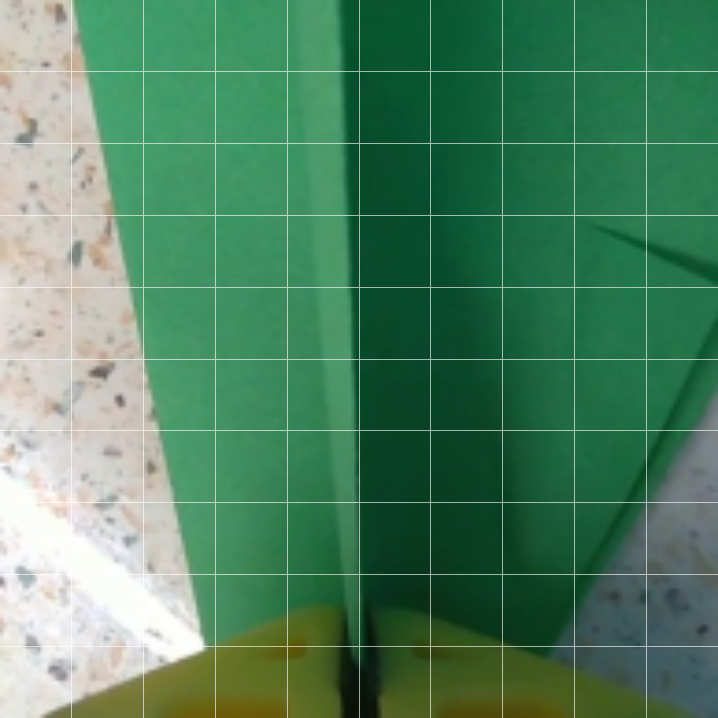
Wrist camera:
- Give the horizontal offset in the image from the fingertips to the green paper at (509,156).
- right by 1.6 cm
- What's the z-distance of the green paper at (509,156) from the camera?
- 8.8 cm
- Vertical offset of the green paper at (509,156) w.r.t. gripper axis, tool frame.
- up by 5.2 cm
